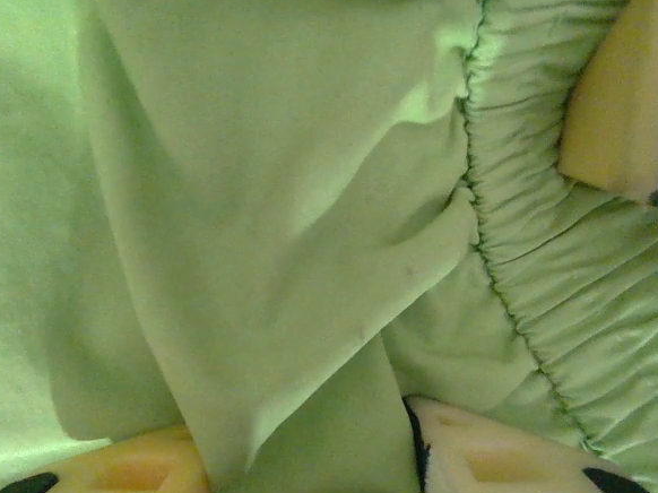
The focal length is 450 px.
Question: Which sits in front relative to the camera, the point at (274, 329) or the point at (529, 210)?
Answer: the point at (274, 329)

Question: Depth reading at the point at (66, 156)?
Answer: 0.079 meters

Question: What's nearer the camera in this picture, the point at (242, 421) or the point at (415, 377)?
Answer: the point at (242, 421)

Question: How far away does the point at (344, 128) sit from the point where this was shot?
Answer: 0.087 meters

Question: If I'm looking through this camera, how far away is the point at (55, 258)?
Answer: 0.080 meters

Question: How far is it from the point at (274, 329) over to the point at (415, 377)?
Answer: 0.035 meters

